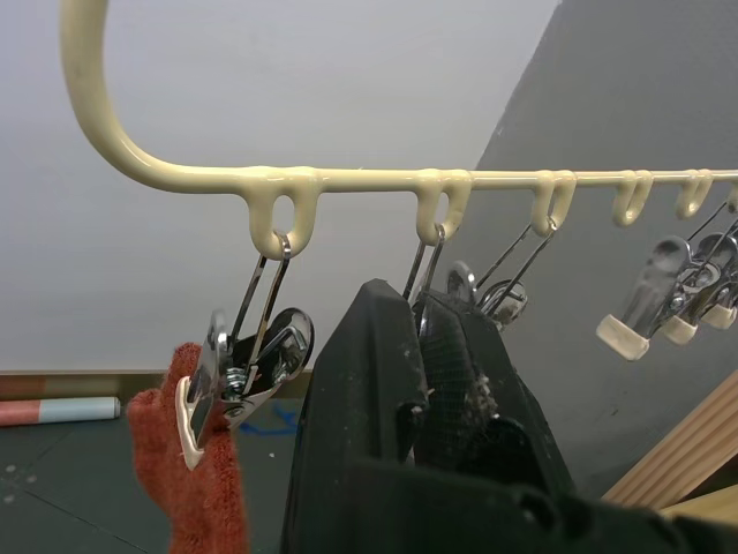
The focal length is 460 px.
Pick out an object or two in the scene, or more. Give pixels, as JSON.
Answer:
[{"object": "clip", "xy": [235, 369]}]

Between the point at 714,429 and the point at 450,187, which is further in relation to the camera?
the point at 714,429

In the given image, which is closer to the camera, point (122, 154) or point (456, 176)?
point (122, 154)

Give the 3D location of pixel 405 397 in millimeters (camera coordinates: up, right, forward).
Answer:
(-17, 5, 64)

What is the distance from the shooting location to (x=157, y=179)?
8.5cm

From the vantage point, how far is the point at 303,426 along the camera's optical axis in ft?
0.228

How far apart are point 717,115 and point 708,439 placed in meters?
0.408

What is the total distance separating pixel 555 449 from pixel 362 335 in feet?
0.109

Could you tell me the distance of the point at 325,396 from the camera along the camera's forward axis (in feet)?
0.223

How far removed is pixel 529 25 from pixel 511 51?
1.93 inches

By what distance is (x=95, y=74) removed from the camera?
76mm

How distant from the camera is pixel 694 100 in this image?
0.607m

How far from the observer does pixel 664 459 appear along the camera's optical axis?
482 mm

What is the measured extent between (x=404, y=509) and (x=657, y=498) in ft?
1.841

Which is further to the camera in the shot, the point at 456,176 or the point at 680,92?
the point at 680,92

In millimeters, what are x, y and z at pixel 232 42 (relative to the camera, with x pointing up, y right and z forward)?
(332, -191, 640)

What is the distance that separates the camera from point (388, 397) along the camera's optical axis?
6.4 cm

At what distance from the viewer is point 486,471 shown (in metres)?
0.067
